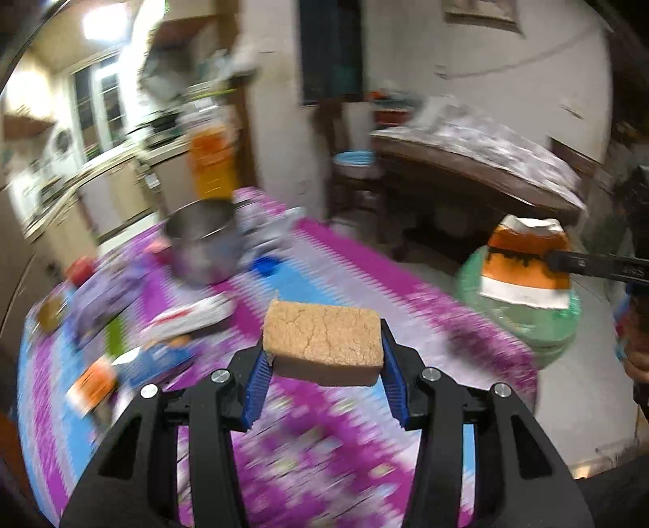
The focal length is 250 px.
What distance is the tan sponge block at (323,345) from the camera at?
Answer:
The tan sponge block at (323,345) sits about 9.6 cm away.
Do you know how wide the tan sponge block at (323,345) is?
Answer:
My estimate is 4.9 cm.
